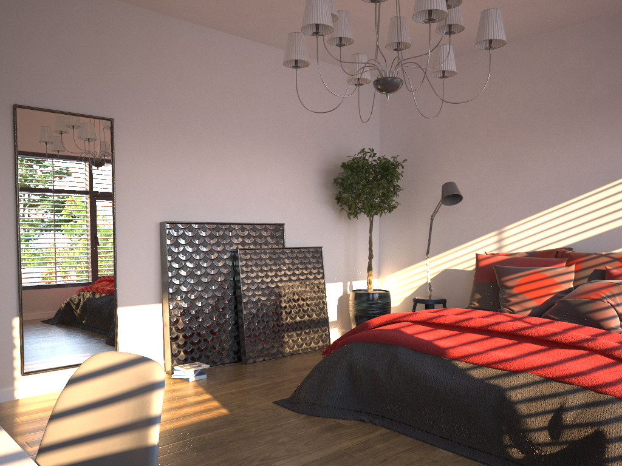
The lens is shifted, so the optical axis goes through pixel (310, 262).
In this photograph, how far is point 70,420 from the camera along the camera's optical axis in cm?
122

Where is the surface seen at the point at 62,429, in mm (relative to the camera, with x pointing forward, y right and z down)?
(1226, -567, 380)

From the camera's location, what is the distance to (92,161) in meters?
3.99

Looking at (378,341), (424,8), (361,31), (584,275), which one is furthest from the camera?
(361,31)

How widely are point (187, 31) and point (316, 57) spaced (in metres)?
1.43

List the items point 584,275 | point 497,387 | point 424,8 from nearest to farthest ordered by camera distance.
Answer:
point 424,8, point 497,387, point 584,275

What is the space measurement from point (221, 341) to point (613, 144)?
3.64 m

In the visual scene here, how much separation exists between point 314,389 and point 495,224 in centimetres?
271

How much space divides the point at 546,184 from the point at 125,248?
3.64m

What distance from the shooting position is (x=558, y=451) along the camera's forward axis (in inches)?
95.5

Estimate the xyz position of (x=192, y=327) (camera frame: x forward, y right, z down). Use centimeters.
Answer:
(448, -98, 54)

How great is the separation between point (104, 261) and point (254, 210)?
58.4 inches

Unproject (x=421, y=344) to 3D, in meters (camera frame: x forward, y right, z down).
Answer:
(3.15, 0.65, 0.48)

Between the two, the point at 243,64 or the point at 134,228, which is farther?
the point at 243,64

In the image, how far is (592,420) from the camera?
7.64ft

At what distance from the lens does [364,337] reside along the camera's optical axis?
3481 millimetres

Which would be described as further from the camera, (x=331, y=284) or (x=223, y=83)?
(x=331, y=284)

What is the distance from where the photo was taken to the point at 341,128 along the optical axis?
575 centimetres

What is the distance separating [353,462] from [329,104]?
13.0 feet

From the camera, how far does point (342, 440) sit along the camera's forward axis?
2.98 m

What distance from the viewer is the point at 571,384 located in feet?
8.27

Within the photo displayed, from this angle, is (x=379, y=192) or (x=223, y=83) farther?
(x=379, y=192)

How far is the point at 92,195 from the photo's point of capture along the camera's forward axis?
4.00 metres
